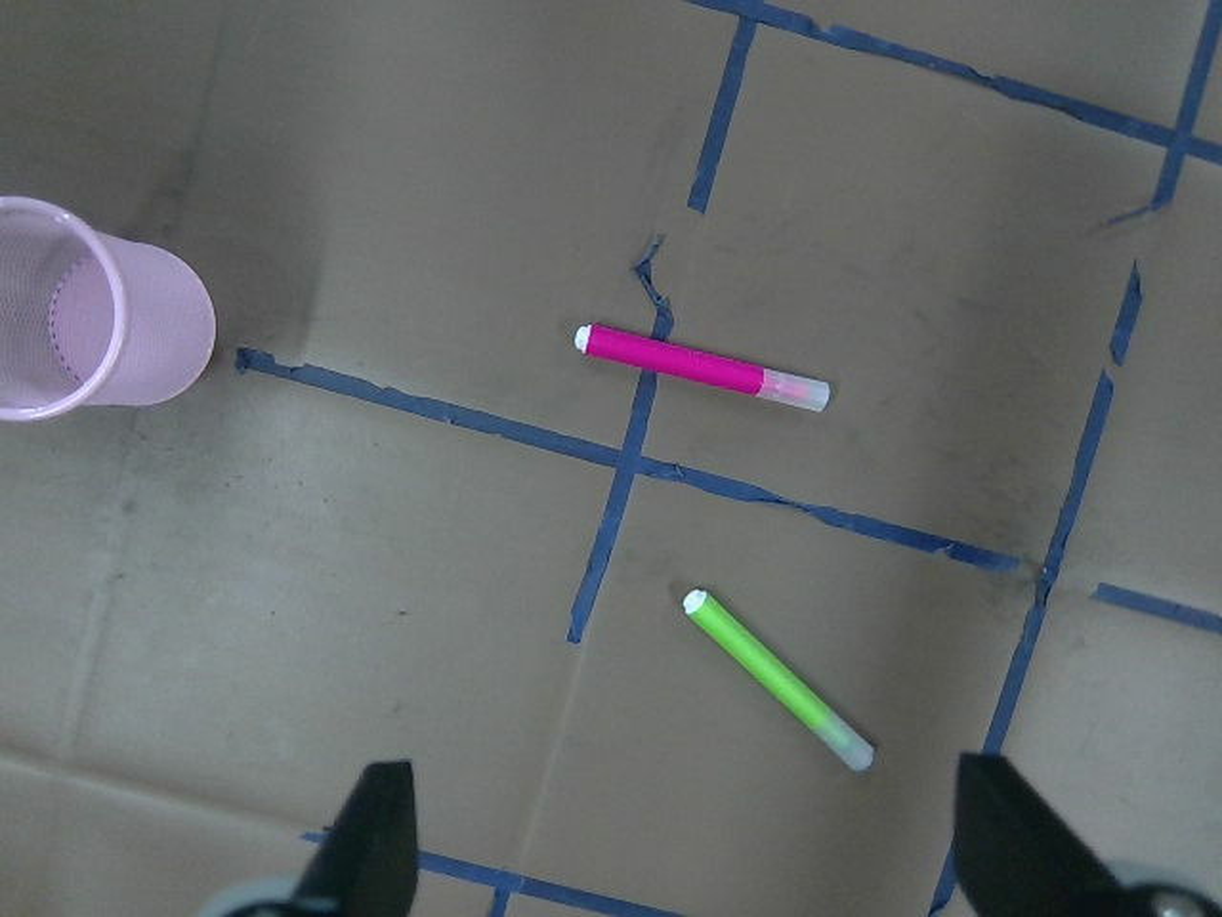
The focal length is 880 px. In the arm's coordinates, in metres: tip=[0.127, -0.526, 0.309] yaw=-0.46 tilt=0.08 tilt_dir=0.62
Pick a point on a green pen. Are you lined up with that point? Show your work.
Green pen: pixel (701, 606)
Spot straight below the gripper: (618, 553)
Gap right in the image ≈ 0.042 m
Gap up in the image ≈ -0.027 m
Image right, in the arm's axes = (cos(yaw), sin(yaw)) = (cos(-0.46), sin(-0.46)) = (0.896, -0.444)
Image up, in the arm's axes = (-sin(yaw), cos(yaw)) = (0.444, 0.896)
Move = gap right · image right + gap up · image up = 0.042 · (0.896, -0.444) + (-0.027) · (0.444, 0.896) = (0.026, -0.043) m
New position = tip + move = (0.127, -0.526) + (0.026, -0.043) = (0.153, -0.569) m
Length of the move = √(0.026² + (-0.043)²) = 0.050 m
Lined up (within 0.02 m)? 0.050 ≥ 0.02, so no
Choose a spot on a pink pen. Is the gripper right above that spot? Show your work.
Pink pen: pixel (600, 342)
Spot straight below the gripper: (618, 553)
Gap right in the image ≈ -0.008 m
Gap up in the image ≈ 0.111 m
Image right, in the arm's axes = (cos(yaw), sin(yaw)) = (cos(-0.46), sin(-0.46)) = (0.896, -0.444)
Image up, in the arm's axes = (-sin(yaw), cos(yaw)) = (0.444, 0.896)
Move = gap right · image right + gap up · image up = -0.008 · (0.896, -0.444) + 0.111 · (0.444, 0.896) = (0.042, 0.103) m
New position = tip + move = (0.127, -0.526) + (0.042, 0.103) = (0.169, -0.423) m
Length of the move = √(0.042² + 0.103²) = 0.111 m
Lined up (within 0.02 m)? 0.111 ≥ 0.02, so no
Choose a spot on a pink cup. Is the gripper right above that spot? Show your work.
Pink cup: pixel (90, 291)
Spot straight below the gripper: (618, 553)
Gap right in the image ≈ -0.266 m
Gap up in the image ≈ 0.140 m
Image right, in the arm's axes = (cos(yaw), sin(yaw)) = (cos(-0.46), sin(-0.46)) = (0.896, -0.444)
Image up, in the arm's axes = (-sin(yaw), cos(yaw)) = (0.444, 0.896)
Move = gap right · image right + gap up · image up = -0.266 · (0.896, -0.444) + 0.140 · (0.444, 0.896) = (-0.176, 0.244) m
New position = tip + move = (0.127, -0.526) + (-0.176, 0.244) = (-0.049, -0.282) m
Length of the move = √((-0.176)² + 0.244²) = 0.301 m
Lined up (within 0.02 m)? 0.301 ≥ 0.02, so no
